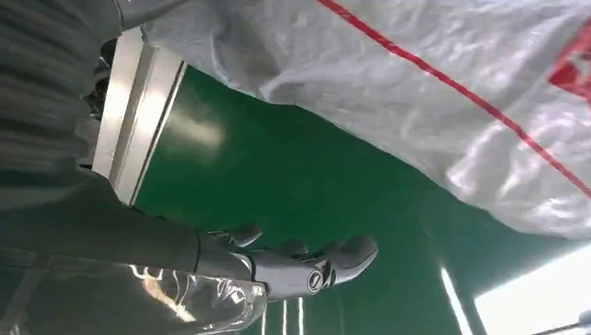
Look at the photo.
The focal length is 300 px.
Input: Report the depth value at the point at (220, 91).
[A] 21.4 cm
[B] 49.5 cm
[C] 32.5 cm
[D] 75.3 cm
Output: [A]
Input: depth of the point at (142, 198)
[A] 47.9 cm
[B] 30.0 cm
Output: [B]
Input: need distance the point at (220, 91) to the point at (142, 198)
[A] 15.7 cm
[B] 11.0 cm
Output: [A]
